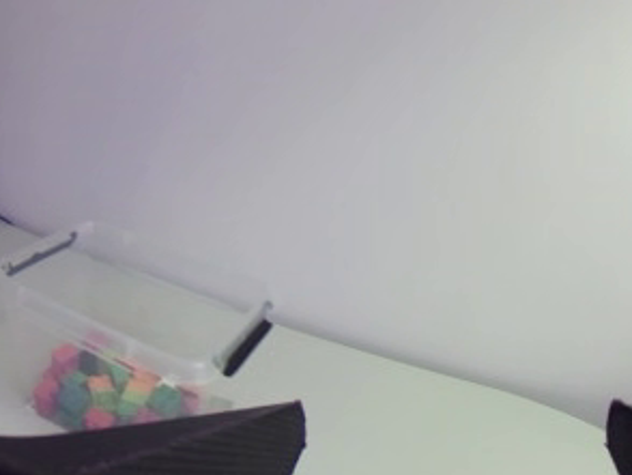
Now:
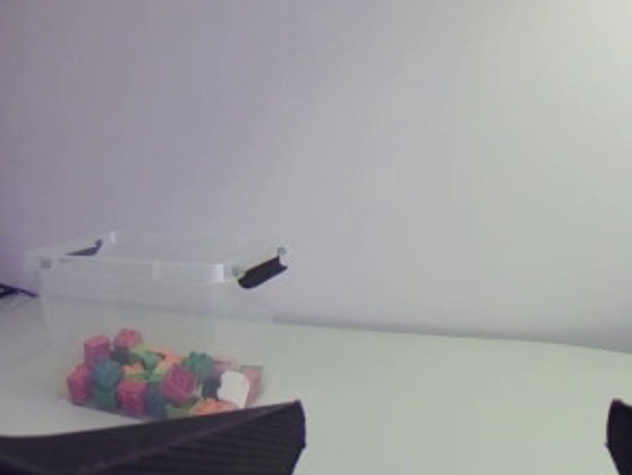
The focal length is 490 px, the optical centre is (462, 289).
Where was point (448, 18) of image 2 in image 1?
[511, 34]
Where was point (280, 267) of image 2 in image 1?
[265, 327]
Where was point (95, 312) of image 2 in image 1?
[65, 352]
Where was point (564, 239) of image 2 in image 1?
[567, 302]
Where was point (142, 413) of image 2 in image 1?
hidden
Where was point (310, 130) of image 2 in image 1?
[328, 123]
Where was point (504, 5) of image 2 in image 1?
[577, 36]
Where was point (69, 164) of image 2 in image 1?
[63, 92]
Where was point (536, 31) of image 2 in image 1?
[604, 76]
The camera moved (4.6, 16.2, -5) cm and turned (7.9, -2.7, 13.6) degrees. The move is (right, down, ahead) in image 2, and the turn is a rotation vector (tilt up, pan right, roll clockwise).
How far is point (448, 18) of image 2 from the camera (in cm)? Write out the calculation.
Match in image 1: (511, 34)
Lens distortion: too large to triangulate
Depth ≈ 70.6 cm
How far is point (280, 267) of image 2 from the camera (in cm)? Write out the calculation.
Match in image 1: (265, 327)
Lens distortion: too large to triangulate
Depth ≈ 49.1 cm
